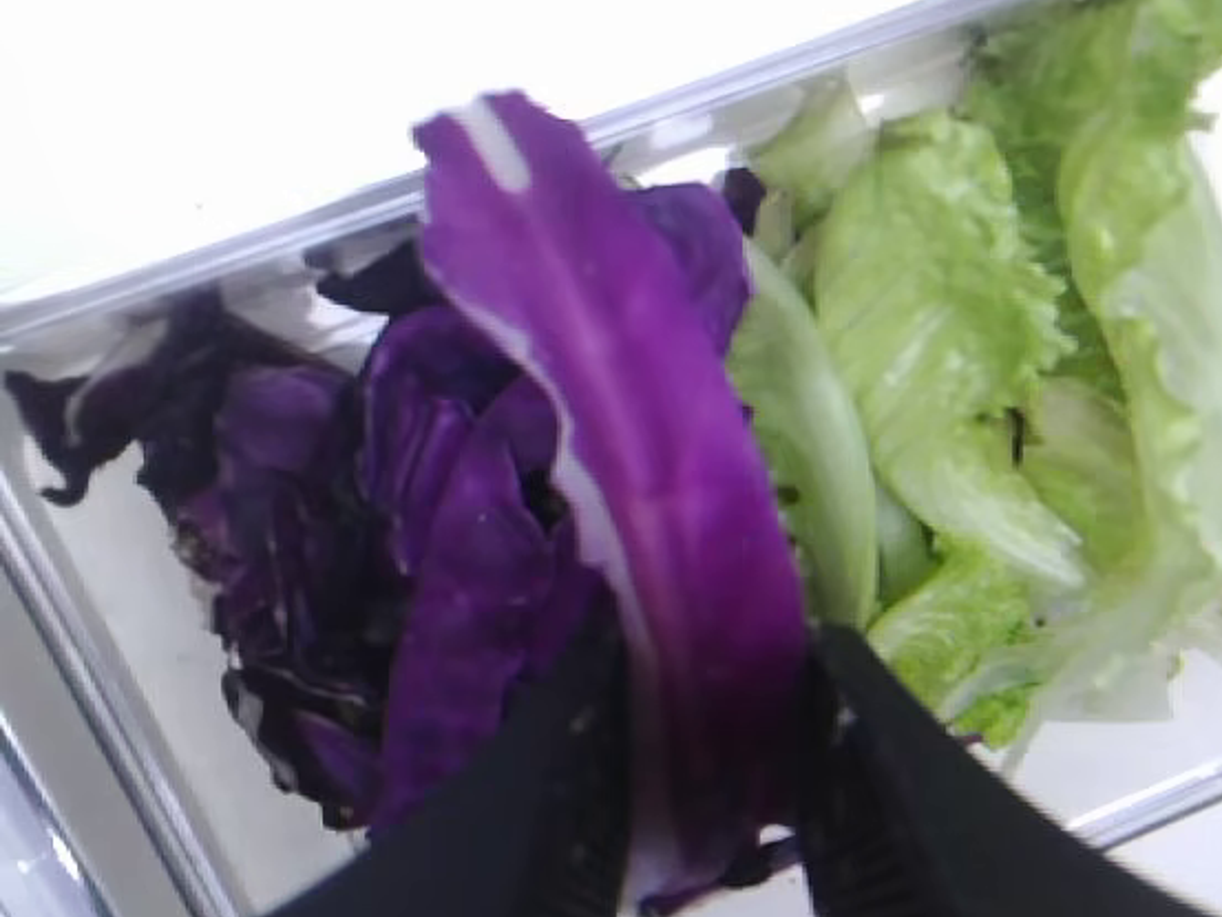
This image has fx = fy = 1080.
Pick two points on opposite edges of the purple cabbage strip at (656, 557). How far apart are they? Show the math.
Actual span ~ 8.1 cm
Edge pixels: (508, 96), (750, 846)
Span in pixels = sqrt((750 - 508)**2 + (846 - 96)**2) = 788 px
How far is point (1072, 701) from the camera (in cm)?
18.4
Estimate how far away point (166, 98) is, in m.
0.17
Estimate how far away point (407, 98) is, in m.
0.18
